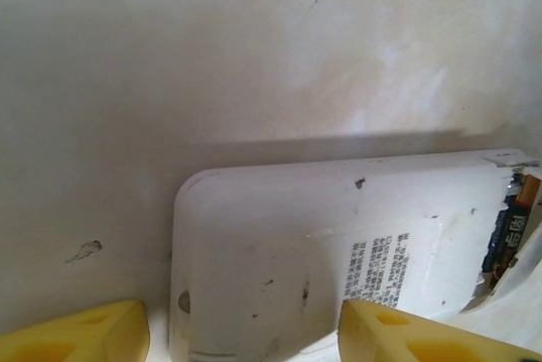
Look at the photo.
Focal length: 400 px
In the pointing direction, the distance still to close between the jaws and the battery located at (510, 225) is 3 centimetres.
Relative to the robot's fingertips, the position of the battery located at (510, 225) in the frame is higher.
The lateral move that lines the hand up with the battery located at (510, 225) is 8 centimetres to the right.
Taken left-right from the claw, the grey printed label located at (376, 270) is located 3 centimetres to the right.
